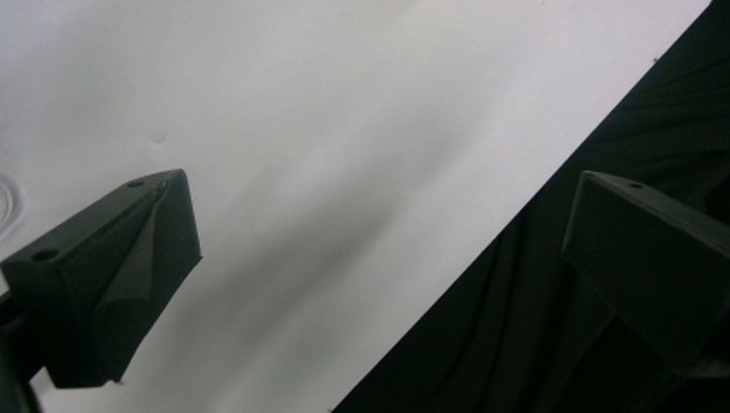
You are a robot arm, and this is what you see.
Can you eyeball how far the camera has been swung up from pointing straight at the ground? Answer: roughly 21 degrees
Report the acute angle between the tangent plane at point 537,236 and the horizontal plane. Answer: roughly 8 degrees
